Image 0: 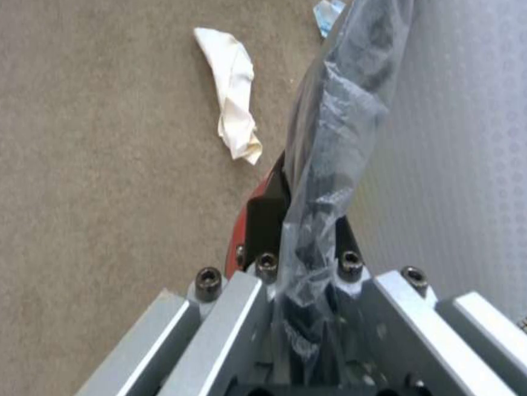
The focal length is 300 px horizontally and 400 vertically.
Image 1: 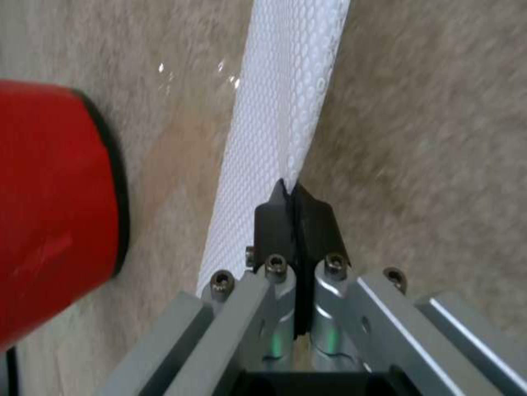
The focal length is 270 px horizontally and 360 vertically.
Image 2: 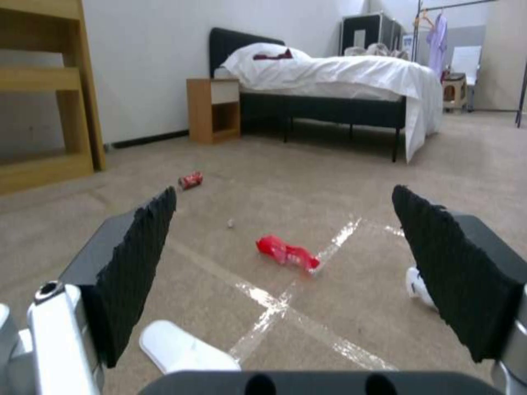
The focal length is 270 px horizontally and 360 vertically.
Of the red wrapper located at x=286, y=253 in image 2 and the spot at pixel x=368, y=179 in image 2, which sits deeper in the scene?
The spot at pixel x=368, y=179 in image 2 sits farther back.
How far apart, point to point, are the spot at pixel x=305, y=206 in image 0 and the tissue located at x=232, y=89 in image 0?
The distance is about 430 mm.
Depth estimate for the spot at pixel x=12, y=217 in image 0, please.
I'd say 389 mm.
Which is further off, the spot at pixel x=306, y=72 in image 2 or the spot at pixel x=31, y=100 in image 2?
My answer is the spot at pixel x=306, y=72 in image 2.
